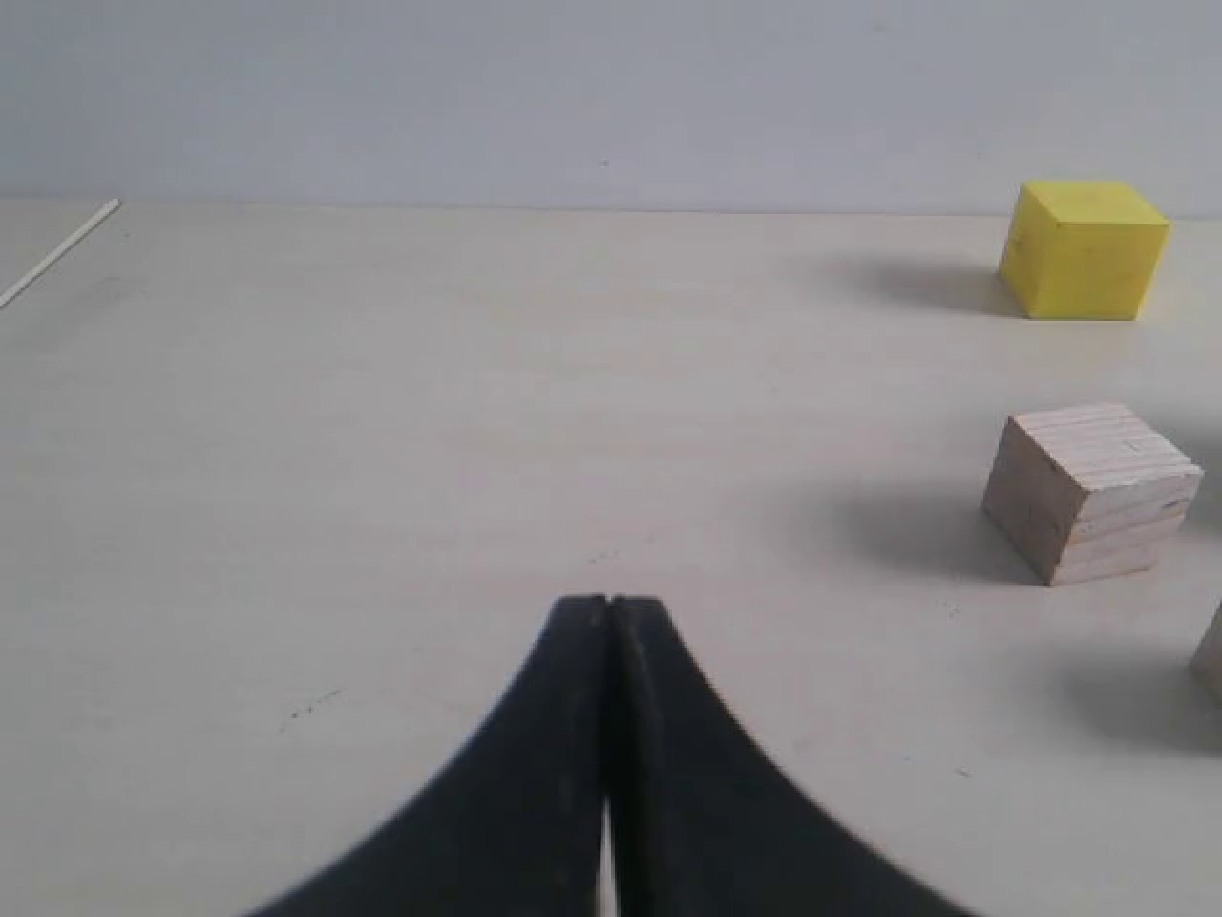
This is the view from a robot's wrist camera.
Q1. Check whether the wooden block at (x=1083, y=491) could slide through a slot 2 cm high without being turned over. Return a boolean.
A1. false

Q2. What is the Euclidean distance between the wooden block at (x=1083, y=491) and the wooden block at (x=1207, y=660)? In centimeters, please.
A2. about 6.9 cm

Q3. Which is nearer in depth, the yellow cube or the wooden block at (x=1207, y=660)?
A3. the wooden block

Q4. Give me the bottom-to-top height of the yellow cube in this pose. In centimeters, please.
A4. about 6.2 cm

